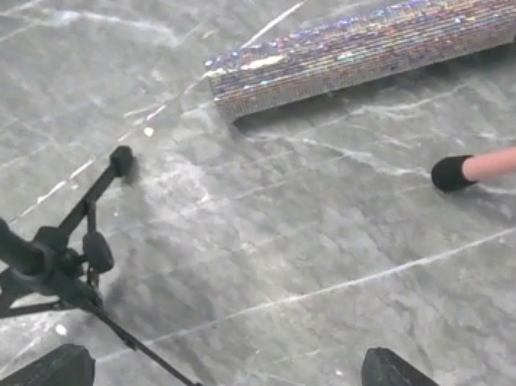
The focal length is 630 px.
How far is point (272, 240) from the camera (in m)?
0.387
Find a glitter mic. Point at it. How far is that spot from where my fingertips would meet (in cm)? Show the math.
Where the fingertips would meet: at (222, 362), depth ≈ 14.9 cm
Glitter mic: at (391, 32), depth ≈ 37.0 cm
Forward = object depth − fingertip depth = 37.0 − 14.9 = 22.1 cm
Right of the fingertips ≈ 9.1 cm
Down from the fingertips ≈ -16.6 cm
Total distance = √(forward² + right² + down²) = √(22.1² + 9.1² + (-16.6)²) = 29.1 cm
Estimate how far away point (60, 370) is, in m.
0.128
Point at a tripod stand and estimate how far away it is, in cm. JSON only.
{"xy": [41, 250], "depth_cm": 30.2}
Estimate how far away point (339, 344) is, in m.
0.363
